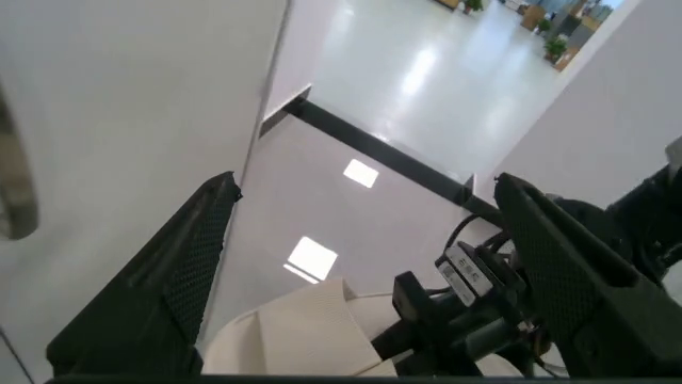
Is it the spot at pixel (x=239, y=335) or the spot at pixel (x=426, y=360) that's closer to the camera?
the spot at pixel (x=426, y=360)
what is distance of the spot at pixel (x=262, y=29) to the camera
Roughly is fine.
approx. 12 inches
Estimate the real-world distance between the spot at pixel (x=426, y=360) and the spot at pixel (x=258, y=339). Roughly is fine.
approx. 5 inches
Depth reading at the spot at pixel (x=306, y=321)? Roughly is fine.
approx. 11 inches
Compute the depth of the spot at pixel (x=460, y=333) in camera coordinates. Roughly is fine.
approx. 10 inches
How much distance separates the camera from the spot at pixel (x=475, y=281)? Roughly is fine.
approx. 10 inches
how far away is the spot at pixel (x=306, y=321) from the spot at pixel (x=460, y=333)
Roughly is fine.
approx. 5 inches
